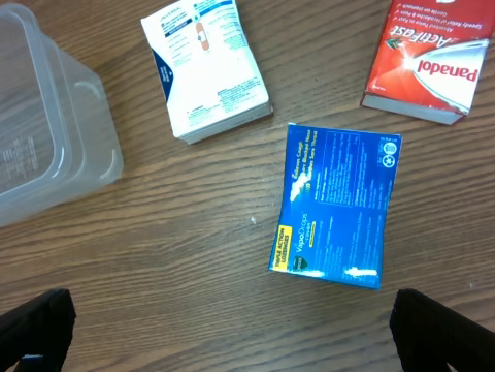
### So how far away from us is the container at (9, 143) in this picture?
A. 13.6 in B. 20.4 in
A.

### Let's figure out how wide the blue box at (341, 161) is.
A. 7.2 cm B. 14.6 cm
A.

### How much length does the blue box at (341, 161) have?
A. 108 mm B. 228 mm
A.

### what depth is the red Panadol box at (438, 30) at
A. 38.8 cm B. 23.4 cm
B.

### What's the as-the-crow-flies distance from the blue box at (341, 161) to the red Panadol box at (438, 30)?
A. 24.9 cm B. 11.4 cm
B.

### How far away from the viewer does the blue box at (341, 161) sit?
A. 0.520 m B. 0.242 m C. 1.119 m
B.

